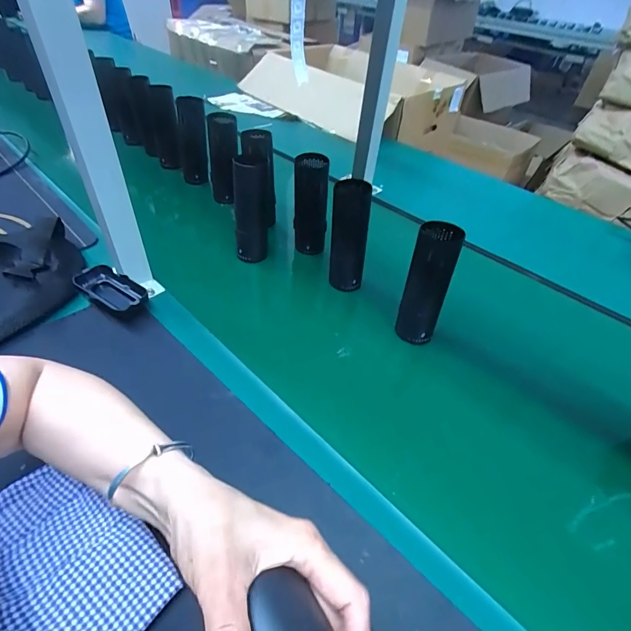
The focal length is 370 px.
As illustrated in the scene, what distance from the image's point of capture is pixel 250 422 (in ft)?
1.394

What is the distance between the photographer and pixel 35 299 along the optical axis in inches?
20.03

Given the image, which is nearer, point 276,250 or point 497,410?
point 497,410

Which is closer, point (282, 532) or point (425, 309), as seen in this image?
point (282, 532)

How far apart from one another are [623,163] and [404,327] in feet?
4.748

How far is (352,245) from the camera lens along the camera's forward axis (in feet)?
1.888

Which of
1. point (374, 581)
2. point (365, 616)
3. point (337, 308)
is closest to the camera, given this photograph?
point (365, 616)

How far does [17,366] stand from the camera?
30.5cm

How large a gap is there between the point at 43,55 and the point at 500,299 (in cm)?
61.1

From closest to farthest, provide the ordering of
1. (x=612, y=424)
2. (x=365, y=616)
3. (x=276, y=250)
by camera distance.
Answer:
(x=365, y=616) → (x=612, y=424) → (x=276, y=250)

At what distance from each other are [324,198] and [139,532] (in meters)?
0.499

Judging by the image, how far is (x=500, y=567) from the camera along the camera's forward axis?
462 mm

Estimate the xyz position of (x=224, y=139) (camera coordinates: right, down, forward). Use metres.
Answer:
(-0.197, -0.380, 0.808)

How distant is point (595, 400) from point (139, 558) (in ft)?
1.794

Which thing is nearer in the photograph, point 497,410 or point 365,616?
point 365,616

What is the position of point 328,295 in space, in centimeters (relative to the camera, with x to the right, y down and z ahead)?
(2.5, -3.7, 71.1)

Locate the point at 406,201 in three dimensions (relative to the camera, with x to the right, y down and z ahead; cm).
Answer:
(22.8, -28.5, 93.3)

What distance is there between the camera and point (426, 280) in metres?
0.490

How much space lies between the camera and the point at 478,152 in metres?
1.591

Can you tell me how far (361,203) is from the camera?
1.737 feet

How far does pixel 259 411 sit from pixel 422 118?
1143 mm

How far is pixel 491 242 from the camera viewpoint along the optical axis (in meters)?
0.981

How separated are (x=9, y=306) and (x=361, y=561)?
520mm
